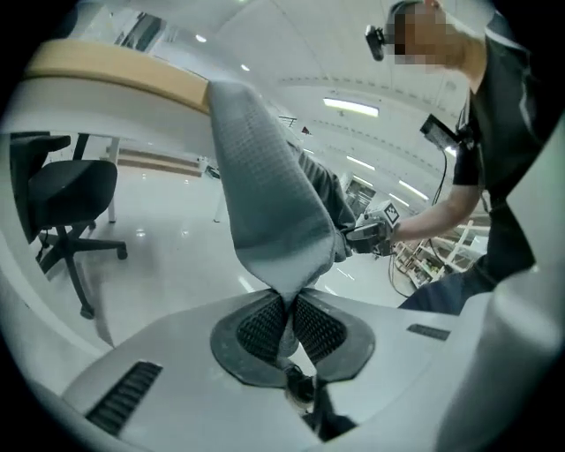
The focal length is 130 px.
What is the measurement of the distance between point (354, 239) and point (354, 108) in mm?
2920

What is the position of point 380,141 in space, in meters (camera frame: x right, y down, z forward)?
(2.699, -2.349, 2.943)

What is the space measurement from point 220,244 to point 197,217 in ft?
1.405

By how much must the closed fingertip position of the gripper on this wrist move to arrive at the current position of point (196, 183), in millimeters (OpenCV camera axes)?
(-1472, -726, 1781)

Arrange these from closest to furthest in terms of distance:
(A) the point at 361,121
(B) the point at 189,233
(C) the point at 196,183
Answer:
(B) the point at 189,233, (C) the point at 196,183, (A) the point at 361,121

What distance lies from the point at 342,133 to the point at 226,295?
4832 mm

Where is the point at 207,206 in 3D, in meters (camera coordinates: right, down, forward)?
(-0.940, -0.218, 1.465)

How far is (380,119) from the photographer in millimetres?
2128

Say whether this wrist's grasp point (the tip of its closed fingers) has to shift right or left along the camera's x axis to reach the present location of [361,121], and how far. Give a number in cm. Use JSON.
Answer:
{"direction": "right", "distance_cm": 191.1}

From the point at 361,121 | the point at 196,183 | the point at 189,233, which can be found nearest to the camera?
the point at 189,233

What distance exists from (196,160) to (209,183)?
2.748 feet

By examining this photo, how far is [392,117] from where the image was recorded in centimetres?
182.6

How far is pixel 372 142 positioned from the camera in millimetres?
3097

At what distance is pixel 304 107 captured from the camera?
10.679 feet

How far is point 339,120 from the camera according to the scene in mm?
3150

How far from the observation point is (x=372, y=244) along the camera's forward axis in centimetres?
35.9

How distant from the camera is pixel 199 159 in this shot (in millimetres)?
2401

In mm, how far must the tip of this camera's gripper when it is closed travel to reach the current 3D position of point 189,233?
1147

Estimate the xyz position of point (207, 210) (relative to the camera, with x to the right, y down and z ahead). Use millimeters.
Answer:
(-888, -156, 1386)

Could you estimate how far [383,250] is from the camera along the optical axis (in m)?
0.352

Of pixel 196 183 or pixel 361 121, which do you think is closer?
pixel 196 183

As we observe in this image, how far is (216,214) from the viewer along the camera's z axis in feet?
3.996

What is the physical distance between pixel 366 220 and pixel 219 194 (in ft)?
6.784

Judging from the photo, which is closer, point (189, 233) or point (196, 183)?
point (189, 233)

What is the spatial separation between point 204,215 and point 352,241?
1.383m
